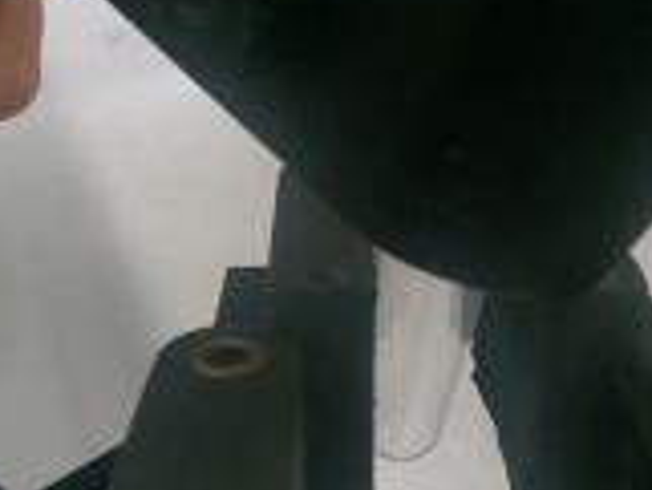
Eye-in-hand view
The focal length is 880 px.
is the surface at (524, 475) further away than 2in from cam Yes
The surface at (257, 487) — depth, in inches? ~2.7in
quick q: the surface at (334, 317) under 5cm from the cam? No
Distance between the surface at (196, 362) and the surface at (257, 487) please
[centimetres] ~2.0cm
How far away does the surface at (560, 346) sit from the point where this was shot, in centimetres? ~8.9cm
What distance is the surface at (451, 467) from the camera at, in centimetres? ~18.7cm
